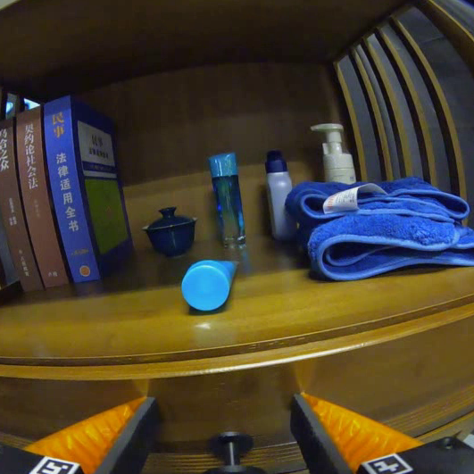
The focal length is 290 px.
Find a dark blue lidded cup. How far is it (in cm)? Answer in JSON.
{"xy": [170, 231], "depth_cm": 35.2}
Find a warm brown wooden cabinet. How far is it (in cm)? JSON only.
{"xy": [218, 386], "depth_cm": 12.9}
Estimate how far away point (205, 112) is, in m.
0.408
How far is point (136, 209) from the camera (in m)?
0.459
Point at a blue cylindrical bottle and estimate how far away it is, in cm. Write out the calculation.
Location: (210, 283)
Edges: (180, 286), (231, 286)
Apparent size = 231 − 180 = 51 px
True size ≈ 3.2 cm
Distance from the camera = focal length × true size / apparent size = 290 × 3.2 / 51 = 18.2 cm
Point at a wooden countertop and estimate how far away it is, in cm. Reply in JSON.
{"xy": [111, 323], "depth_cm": 19.0}
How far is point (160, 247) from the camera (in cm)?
37.0
